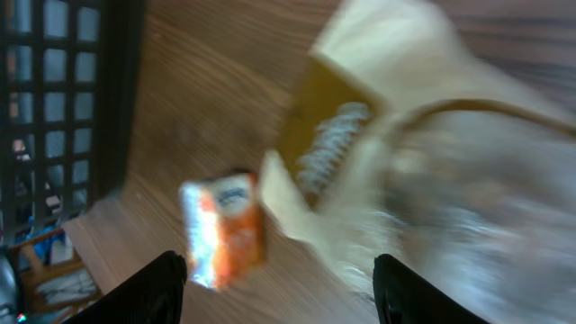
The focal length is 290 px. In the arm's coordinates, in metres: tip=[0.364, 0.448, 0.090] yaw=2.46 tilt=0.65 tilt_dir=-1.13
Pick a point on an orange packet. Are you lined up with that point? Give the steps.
Orange packet: pixel (220, 206)
Going straight down, the gripper lands at: (374, 201)
Gap right in the picture ≈ -0.088 m
Gap up in the picture ≈ -0.011 m
Picture right, in the arm's axes = (cos(yaw), sin(yaw)) = (cos(2.46), sin(2.46)) = (-0.777, 0.630)
Picture up, in the arm's axes = (-sin(yaw), cos(yaw)) = (-0.630, -0.777)
Move = gap right × picture right + gap up × picture up = -0.088 × (-0.777, 0.630) + (-0.011) × (-0.630, -0.777) = (0.075, -0.047) m
Target = tip + move = (0.364, 0.448) + (0.075, -0.047) = (0.439, 0.401) m
Distance to move = √(0.075² + (-0.047)²) = 0.089 m
Lined up (within 0.02 m)? 0.089 ≥ 0.02, so no
